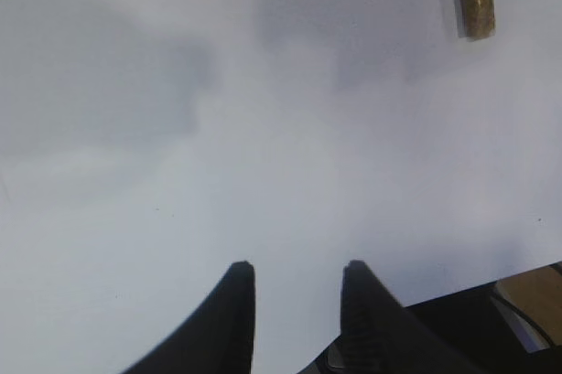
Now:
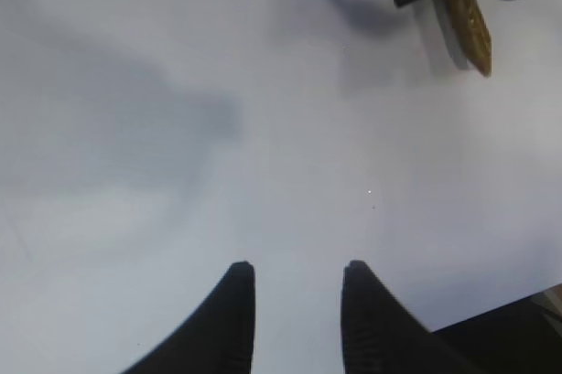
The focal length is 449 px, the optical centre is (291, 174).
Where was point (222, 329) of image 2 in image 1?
on the gripper
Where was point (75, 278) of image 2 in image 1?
[55, 225]
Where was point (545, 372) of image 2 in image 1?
[491, 353]
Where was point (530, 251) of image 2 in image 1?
[505, 237]
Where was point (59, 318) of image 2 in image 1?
[34, 266]
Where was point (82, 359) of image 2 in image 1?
[55, 310]
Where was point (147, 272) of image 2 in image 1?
[132, 226]
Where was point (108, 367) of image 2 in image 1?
[82, 319]
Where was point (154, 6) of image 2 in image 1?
out of view
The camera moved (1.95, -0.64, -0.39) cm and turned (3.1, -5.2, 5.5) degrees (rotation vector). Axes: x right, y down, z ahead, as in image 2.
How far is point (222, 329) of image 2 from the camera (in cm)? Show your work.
Match in image 1: it moves with the camera, so can't triangulate
Estimated depth ≈ 8.4 cm
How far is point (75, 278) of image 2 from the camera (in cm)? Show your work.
Match in image 1: (55, 225)
Lens distortion: small
Corrected for the turn = (55, 225) rotated by (-3.1, 5.2, -5.5) degrees = (110, 267)
Parallax in x = 110 − 75 = 35 px
Pixels from centre = 110 − 291 = -181 px
Depth = (focal length × move right − pixels from centre × move ahead) ÷ parallax = (449 × 1.95 − (-181) × (-0.39)) ÷ 35 = (875.55 − 70.59) ÷ 35 = 804.96 ÷ 35 = 23.0 cm
